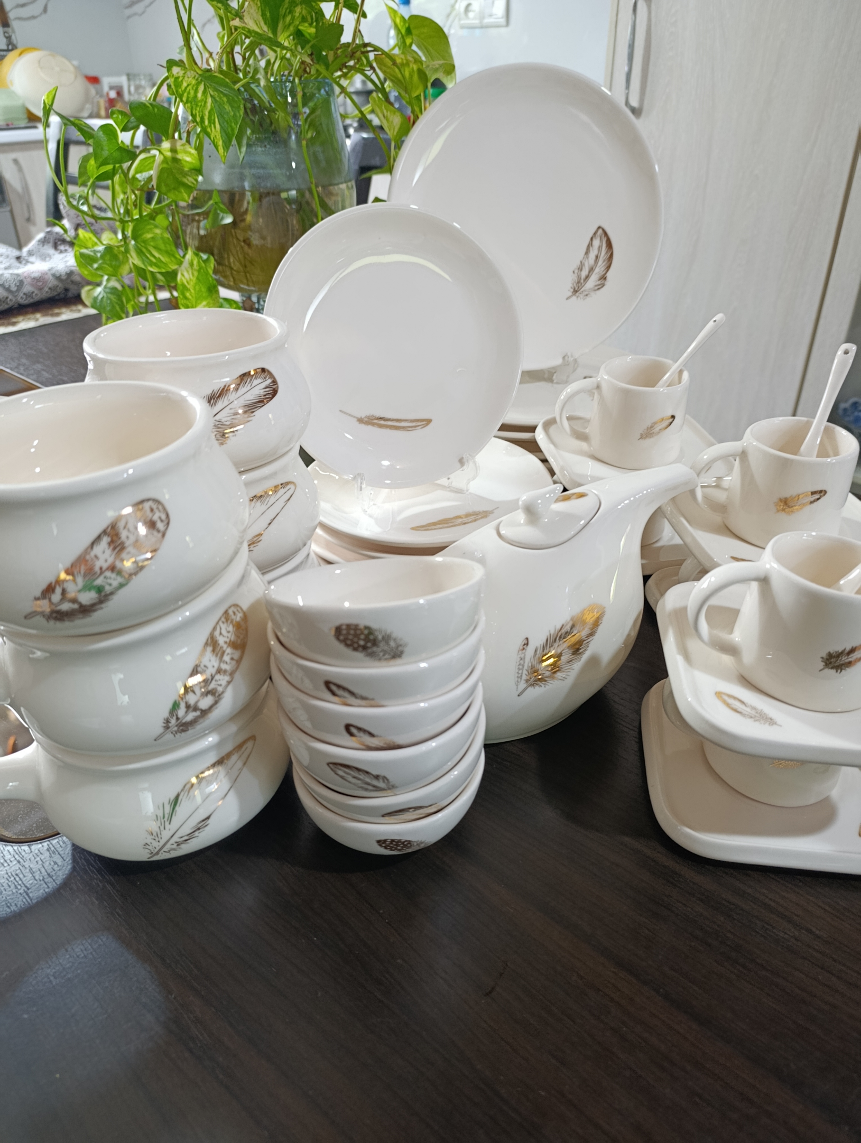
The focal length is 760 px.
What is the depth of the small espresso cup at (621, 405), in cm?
54.5
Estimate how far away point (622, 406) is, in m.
0.517
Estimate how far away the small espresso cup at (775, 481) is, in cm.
45.1
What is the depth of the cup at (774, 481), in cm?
45.1
